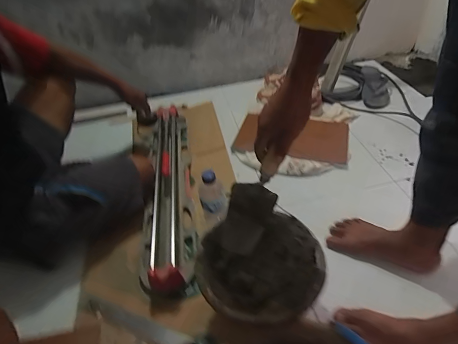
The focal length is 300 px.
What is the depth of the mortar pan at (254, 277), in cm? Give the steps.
Opposite edges: (195, 267), (326, 267)
Physical size ≈ 27.3 cm
Size in the image = 326 - 195 = 131 px
Distance = focal length × physical size / size in the image = 300 × 27.3 / 131 = 62.5 cm
